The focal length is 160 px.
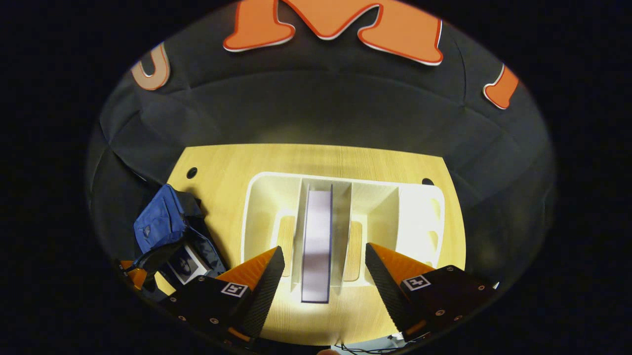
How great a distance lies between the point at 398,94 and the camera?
0.820 feet

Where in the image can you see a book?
(185, 264)

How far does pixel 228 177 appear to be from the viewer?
472 mm

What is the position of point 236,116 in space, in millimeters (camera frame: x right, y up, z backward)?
(-222, 204, -361)

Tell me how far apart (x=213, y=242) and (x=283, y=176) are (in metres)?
0.326

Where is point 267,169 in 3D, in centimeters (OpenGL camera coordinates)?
(-16.0, 4.2, -48.7)

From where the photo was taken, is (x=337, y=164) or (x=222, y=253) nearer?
(x=222, y=253)

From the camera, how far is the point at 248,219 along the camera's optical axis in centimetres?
24.5

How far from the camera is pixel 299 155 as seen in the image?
1.684ft

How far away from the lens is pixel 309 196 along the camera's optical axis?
17.9 centimetres

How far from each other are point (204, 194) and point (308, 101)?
45.8cm

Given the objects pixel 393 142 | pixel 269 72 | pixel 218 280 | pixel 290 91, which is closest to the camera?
pixel 218 280

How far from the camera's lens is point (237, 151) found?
1.747 feet

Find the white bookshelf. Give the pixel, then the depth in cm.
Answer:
(420, 217), 22.9 cm

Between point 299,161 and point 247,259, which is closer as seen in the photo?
point 247,259

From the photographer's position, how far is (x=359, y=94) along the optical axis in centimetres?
27.4

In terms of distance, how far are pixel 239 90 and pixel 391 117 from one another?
0.368m

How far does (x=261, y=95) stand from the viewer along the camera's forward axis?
0.946 ft

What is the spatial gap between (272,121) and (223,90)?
0.173 metres
